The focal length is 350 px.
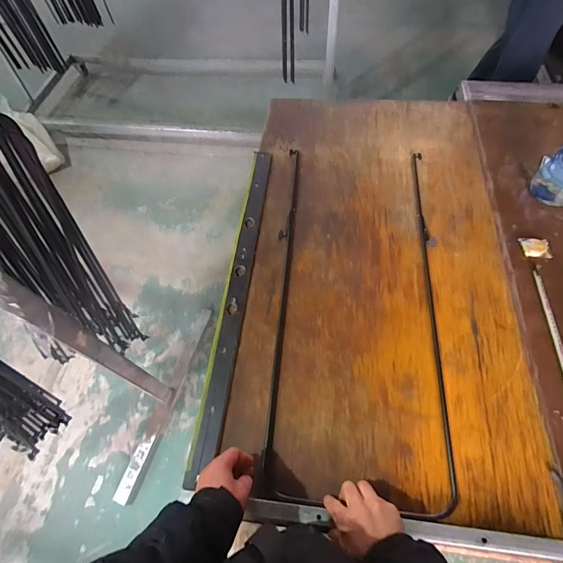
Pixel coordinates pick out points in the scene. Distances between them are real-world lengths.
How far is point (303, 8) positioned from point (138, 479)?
2.550 m

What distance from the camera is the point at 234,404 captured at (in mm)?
704

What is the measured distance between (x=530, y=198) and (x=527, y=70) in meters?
1.167

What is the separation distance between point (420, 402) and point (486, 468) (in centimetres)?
14.7

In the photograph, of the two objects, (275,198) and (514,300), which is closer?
(514,300)

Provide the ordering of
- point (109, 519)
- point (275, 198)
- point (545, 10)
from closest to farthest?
point (275, 198) < point (109, 519) < point (545, 10)

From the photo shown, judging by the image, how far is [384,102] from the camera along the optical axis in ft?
3.791

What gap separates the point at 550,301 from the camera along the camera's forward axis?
0.770 m

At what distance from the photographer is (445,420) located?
66.8cm

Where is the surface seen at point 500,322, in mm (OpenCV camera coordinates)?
(474, 89, 766)

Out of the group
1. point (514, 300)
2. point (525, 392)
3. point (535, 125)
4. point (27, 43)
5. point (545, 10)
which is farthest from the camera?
point (27, 43)

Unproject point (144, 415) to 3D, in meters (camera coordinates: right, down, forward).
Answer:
(-0.553, 0.542, 1.434)

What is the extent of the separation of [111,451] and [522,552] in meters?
1.346

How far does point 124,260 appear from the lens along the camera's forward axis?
5.995ft

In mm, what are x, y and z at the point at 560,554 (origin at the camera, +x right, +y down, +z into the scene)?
(429, 419, 545)

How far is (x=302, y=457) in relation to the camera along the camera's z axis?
64.8 cm

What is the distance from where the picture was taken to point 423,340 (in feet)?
2.458

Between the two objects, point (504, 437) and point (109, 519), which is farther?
point (109, 519)

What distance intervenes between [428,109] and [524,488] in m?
1.050

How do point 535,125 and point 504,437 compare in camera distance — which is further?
point 535,125

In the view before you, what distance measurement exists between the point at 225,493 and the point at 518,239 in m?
0.854

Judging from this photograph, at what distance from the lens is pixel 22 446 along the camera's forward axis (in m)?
1.063

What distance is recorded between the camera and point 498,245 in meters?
0.863
